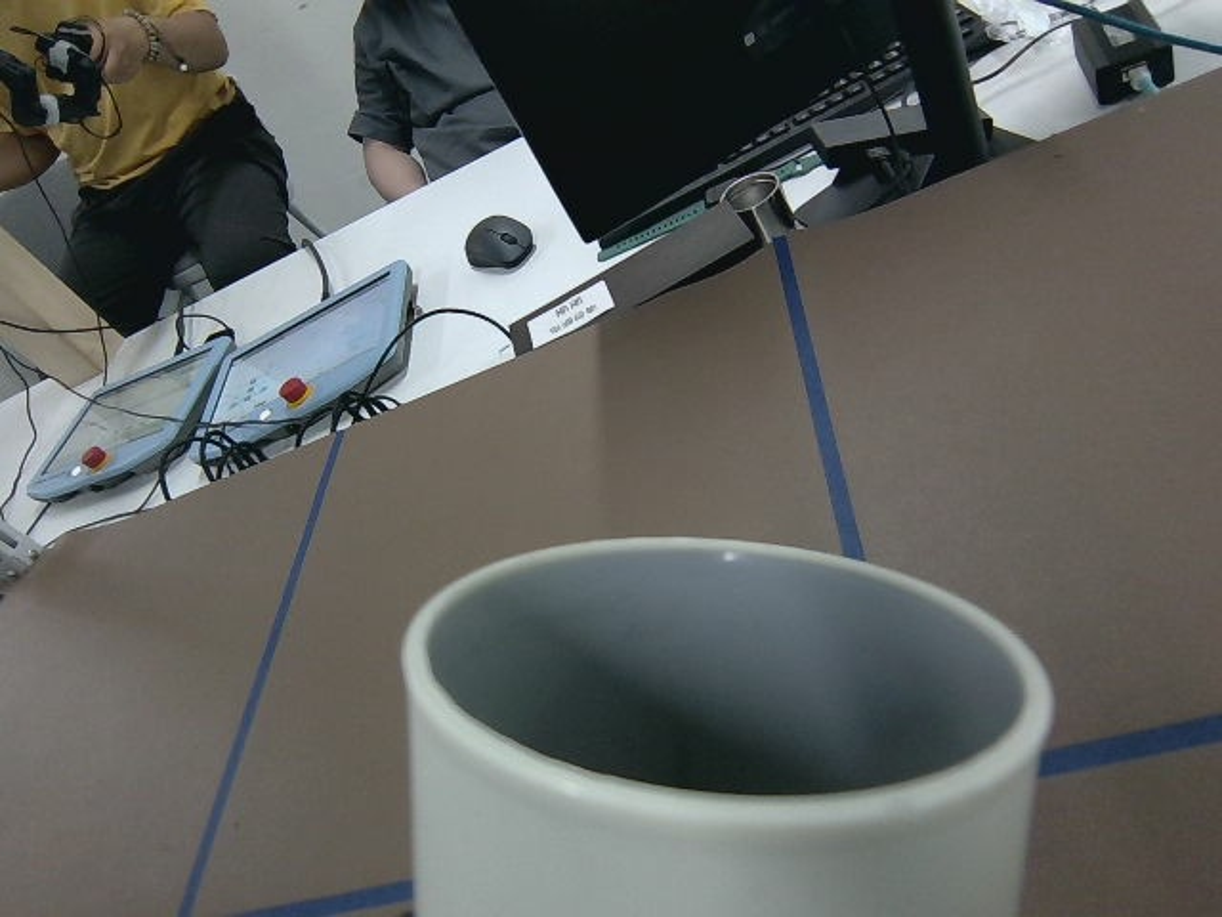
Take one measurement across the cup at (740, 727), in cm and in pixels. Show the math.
True size ~ 7.6 cm
Opposite edges: (409, 727), (1049, 727)
Size in the image = 1049 - 409 = 640 px
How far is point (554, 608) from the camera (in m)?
0.14
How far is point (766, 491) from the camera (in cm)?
49.2
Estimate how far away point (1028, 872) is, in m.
0.32
